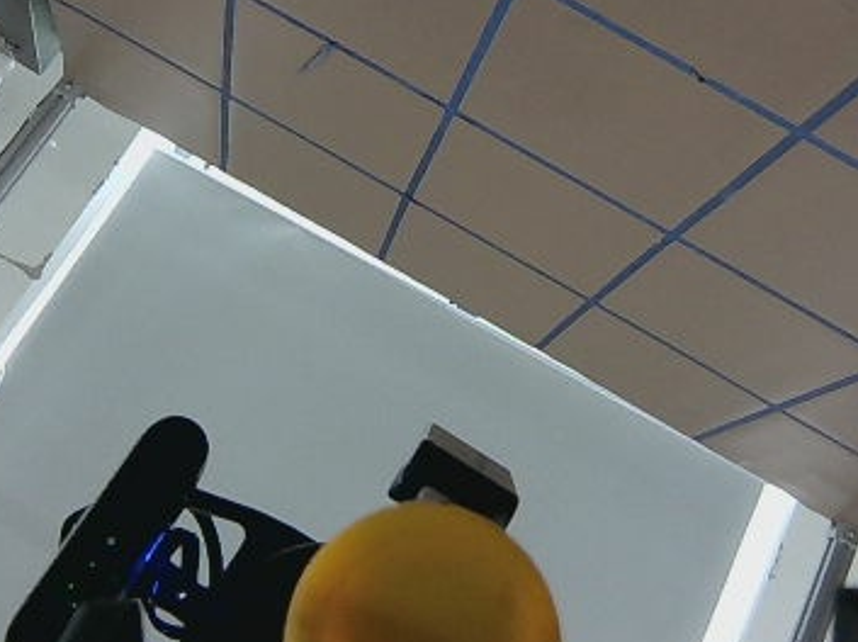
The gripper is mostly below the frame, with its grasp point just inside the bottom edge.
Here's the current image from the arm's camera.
**Find the gripper displacement, left-right and up-down in the camera view, that aligns it with the cap near [419, 640]. Measure in centimetres.**
0.9 centimetres to the left and 1.3 centimetres down should do it.

**Tell me the along-axis distance from the gripper's tips to the cap near [419, 640]. Measure in centimetres.**
Roughly 1.9 centimetres ahead of the tips.

